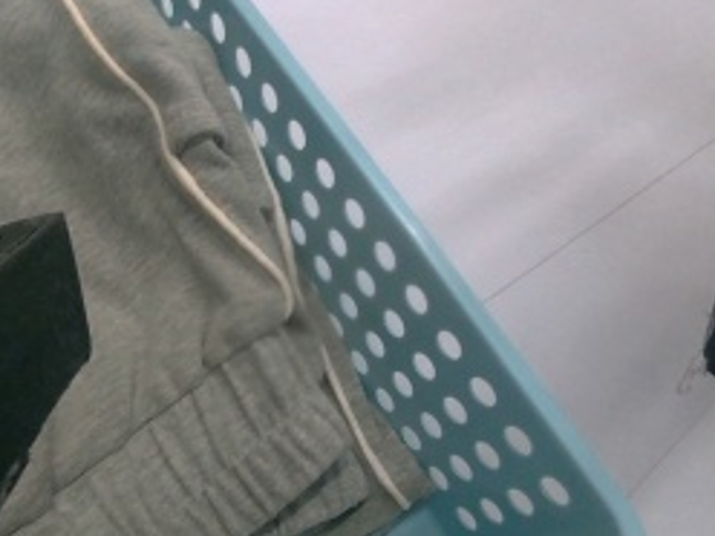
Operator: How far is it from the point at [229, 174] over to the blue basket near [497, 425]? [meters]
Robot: 0.101 m
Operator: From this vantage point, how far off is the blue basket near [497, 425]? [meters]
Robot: 0.161 m
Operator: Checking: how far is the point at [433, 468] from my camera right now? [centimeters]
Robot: 19.4 cm
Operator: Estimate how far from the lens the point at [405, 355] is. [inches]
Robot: 7.2 in
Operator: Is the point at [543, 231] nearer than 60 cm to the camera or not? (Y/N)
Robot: Y
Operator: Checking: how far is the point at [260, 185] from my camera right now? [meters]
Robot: 0.190 m
